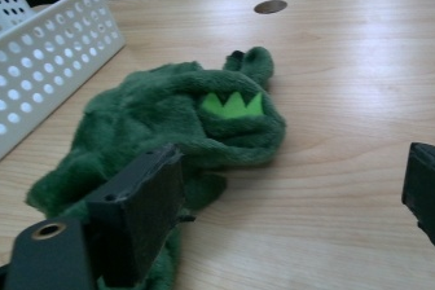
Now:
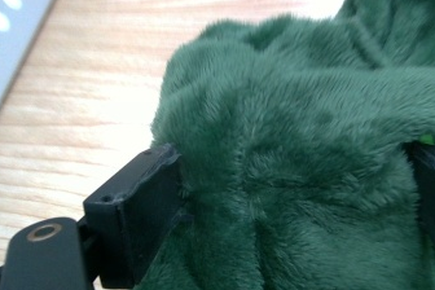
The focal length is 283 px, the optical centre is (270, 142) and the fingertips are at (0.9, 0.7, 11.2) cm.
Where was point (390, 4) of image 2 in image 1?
[238, 66]
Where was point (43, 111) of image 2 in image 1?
[63, 121]
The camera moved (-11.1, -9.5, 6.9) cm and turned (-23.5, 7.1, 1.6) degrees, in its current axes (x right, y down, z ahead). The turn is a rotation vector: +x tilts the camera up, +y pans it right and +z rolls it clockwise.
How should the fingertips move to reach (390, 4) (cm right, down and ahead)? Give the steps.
Same point in image 1: (238, 66)
Lens distortion: small
Without the rotation = (238, 66) rotated by (23.5, -7.1, -1.6) degrees = (184, -86)
Shift in x = 184 - 390 = -206 px
Pixels from centre = 184 - 270 = -86 px
Depth = (focal length * move right - pixels from centre * move ahead) / shift = (283 * (-11.1) - (-86) * 6.9) / (-206) = (-3141.3 - (-593.4)) / (-206) = -2547.9 / (-206) = 12.4 cm
Right of the camera = (x - centre x) * depth / focal length = (390 - 270) * 12.4 / 283 = 5.3 cm
Down from the camera = (y - centre y) * depth / focal length = (4 - 142) * 12.4 / 283 = -6.0 cm
Offset = (right, down, depth) - fingertips = (5.3, -6.0, 12.4) - (0.9, 0.7, 11.2) = (4.4, -6.7, 1.2) cm
Is that point where the fingertips would close? no
